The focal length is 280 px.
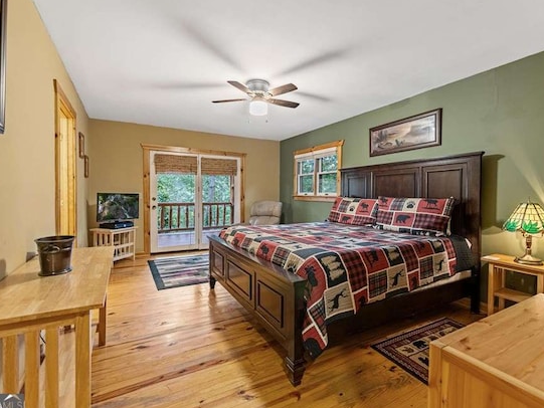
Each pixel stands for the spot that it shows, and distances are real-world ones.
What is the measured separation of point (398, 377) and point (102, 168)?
5.06 meters

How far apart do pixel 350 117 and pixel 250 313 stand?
3.48 meters

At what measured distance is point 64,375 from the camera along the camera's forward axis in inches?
65.4

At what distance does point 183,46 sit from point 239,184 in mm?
3787

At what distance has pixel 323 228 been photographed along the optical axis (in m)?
3.31

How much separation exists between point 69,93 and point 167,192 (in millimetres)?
2801

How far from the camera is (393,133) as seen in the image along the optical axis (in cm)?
374

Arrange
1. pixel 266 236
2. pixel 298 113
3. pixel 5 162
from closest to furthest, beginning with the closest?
pixel 5 162 < pixel 266 236 < pixel 298 113

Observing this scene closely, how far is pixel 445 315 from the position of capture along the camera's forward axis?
105 inches

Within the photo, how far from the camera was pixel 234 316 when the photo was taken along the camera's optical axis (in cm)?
268

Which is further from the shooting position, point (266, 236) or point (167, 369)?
point (266, 236)

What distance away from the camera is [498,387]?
2.43 ft

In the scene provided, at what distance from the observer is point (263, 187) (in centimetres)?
626

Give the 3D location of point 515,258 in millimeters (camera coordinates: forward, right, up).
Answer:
(2338, 2134, -479)

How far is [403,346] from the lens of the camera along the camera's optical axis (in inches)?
83.1

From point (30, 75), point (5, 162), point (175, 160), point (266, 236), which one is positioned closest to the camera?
point (5, 162)

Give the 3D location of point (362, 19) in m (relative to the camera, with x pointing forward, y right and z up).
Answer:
(1.95, 0.66, 1.33)

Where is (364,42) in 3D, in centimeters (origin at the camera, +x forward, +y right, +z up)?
(224, 77, 134)

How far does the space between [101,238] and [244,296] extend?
3.08 metres

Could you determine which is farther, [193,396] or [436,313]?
[436,313]

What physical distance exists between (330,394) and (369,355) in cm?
53

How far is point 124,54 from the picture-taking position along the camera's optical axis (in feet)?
8.28
